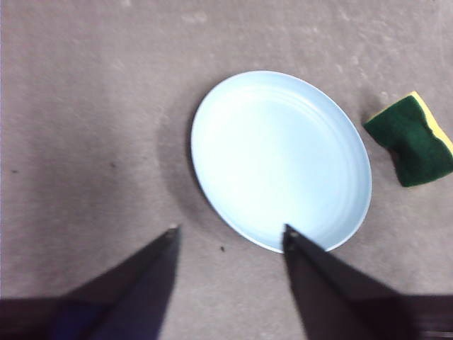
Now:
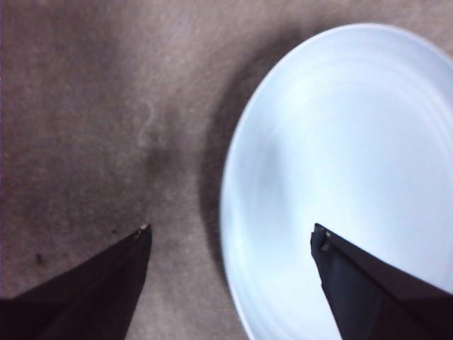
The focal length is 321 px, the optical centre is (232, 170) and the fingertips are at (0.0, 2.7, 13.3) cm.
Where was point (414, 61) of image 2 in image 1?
[298, 90]
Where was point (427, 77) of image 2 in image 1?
[308, 98]
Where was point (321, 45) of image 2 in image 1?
[242, 79]
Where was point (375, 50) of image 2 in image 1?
[275, 84]
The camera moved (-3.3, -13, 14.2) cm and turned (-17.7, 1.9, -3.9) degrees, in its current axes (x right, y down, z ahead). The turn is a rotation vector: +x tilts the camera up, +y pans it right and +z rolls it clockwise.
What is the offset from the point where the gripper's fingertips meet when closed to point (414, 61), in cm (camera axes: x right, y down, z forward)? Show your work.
Same point in image 1: (298, 90)
Lens distortion: small
With the camera's turn undone = (298, 90) rotated by (17.7, -1.9, 3.9) degrees = (305, -22)
Disparity in x = 305 − 414 = -109 px
Pixels from centre = 305 − 232 = 73 px
Depth = (focal length × move right − pixels from centre × move ahead) ÷ disparity = (321 × (-3.3) − 73 × 14.2) ÷ (-109) = (-1059.3 − 1036.6) ÷ (-109) = -2095.9 ÷ (-109) = 19.2 cm
Right of the camera = (x − centre x) × depth ÷ focal length = (414 − 232) × 19.2 ÷ 321 = 10.9 cm
Down from the camera = (y − centre y) × depth ÷ focal length = (61 − 170) × 19.2 ÷ 321 = -6.5 cm
From the fingertips = (right, down, depth) − fingertips = (10.9, -6.5, 19.2) − (0.0, 2.7, 13.3) = (10.9, -9.2, 5.9) cm
Is that point where the fingertips would close? no
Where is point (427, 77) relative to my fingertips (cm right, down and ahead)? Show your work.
Same point in image 1: (308, 98)
Lens distortion: small
With the camera's turn undone = (308, 98) rotated by (17.7, -1.9, 3.9) degrees = (315, -11)
Disparity in x = 315 − 427 = -112 px
Pixels from centre = 315 − 232 = 83 px
Depth = (focal length × move right − pixels from centre × move ahead) ÷ disparity = (321 × (-3.3) − 83 × 14.2) ÷ (-112) = (-1059.3 − 1178.6) ÷ (-112) = -2237.9 ÷ (-112) = 20.0 cm
Right of the camera = (x − centre x) × depth ÷ focal length = (427 − 232) × 20.0 ÷ 321 = 12.1 cm
Down from the camera = (y − centre y) × depth ÷ focal length = (77 − 170) × 20.0 ÷ 321 = -5.8 cm
From the fingertips = (right, down, depth) − fingertips = (12.1, -5.8, 20.0) − (0.0, 2.7, 13.3) = (12.1, -8.5, 6.7) cm
Is that point where the fingertips would close? no
